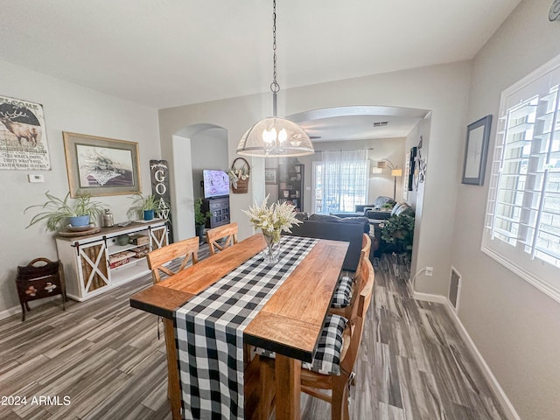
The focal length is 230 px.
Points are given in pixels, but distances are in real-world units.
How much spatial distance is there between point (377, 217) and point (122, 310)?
15.2 ft

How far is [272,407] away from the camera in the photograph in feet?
4.50

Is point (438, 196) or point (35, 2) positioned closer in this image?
point (35, 2)

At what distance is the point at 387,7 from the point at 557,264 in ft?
5.98

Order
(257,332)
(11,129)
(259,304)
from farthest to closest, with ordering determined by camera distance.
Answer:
(11,129) → (259,304) → (257,332)

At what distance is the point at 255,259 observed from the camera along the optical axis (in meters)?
1.79

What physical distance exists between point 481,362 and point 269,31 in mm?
3031

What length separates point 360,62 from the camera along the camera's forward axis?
2.32 metres

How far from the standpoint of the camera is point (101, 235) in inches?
109

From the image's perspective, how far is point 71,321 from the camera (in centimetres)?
230

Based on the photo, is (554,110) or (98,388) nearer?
(554,110)

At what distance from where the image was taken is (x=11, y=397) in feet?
4.98

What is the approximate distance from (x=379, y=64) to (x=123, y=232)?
3.62 m

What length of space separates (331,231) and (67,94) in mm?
3754

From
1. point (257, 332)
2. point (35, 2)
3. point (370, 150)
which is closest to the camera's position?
point (257, 332)

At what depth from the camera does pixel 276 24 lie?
5.74ft

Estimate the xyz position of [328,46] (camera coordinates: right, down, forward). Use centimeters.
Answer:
(43, -146, 205)

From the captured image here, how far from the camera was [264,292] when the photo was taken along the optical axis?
1279 millimetres

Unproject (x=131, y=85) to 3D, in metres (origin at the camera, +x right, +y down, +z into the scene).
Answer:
(-1.87, -1.57, 2.89)

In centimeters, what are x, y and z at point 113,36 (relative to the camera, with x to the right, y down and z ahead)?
(-137, -143, 188)

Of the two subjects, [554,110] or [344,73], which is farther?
[344,73]

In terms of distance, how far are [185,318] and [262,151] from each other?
1.32 metres

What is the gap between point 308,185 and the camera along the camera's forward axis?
24.8 feet
